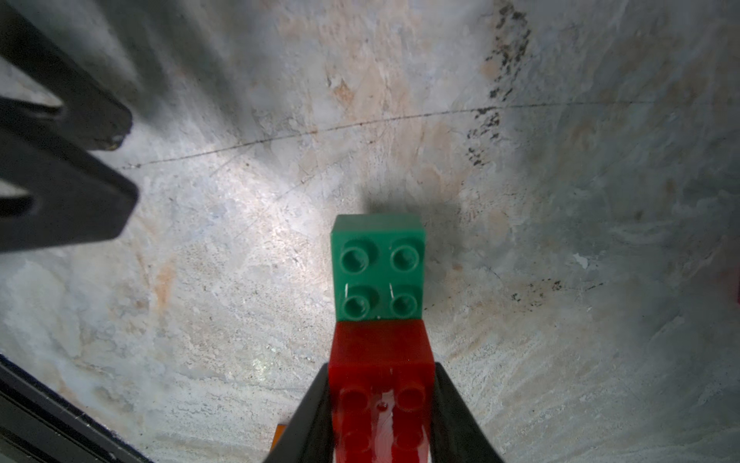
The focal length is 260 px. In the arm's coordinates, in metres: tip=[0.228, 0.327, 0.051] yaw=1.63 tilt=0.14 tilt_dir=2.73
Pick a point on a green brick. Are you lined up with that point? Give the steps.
Green brick: at (378, 268)
Spot straight below the gripper: (376, 377)
Offset right in the image ≈ 0.001 m
Offset up in the image ≈ 0.039 m
Image right, in the arm's axes = (cos(yaw), sin(yaw)) = (cos(1.63), sin(1.63)) = (-0.059, 0.998)
Image up, in the arm's axes = (-sin(yaw), cos(yaw)) = (-0.998, -0.059)
Move = offset right × image right + offset up × image up = 0.001 × (-0.059, 0.998) + 0.039 × (-0.998, -0.059) = (-0.039, -0.001) m
New position = tip + move = (0.228, 0.327) + (-0.039, -0.001) = (0.189, 0.326) m
Length of the move = √((-0.039)² + (-0.001)²) = 0.039 m
Lined up (within 0.02 m)? 0.039 ≥ 0.02, so no
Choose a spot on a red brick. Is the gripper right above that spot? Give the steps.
Red brick: at (379, 348)
Spot straight below the gripper: (376, 377)
Offset right in the image ≈ 0.000 m
Offset up in the image ≈ 0.019 m
Image right, in the arm's axes = (cos(yaw), sin(yaw)) = (cos(1.63), sin(1.63)) = (-0.059, 0.998)
Image up, in the arm's axes = (-sin(yaw), cos(yaw)) = (-0.998, -0.059)
Move = offset right × image right + offset up × image up = 0.000 × (-0.059, 0.998) + 0.019 × (-0.998, -0.059) = (-0.019, -0.001) m
New position = tip + move = (0.228, 0.327) + (-0.019, -0.001) = (0.209, 0.326) m
Length of the move = √((-0.019)² + (-0.001)²) = 0.019 m
Lined up (within 0.02 m)? 0.019 < 0.02, so yes
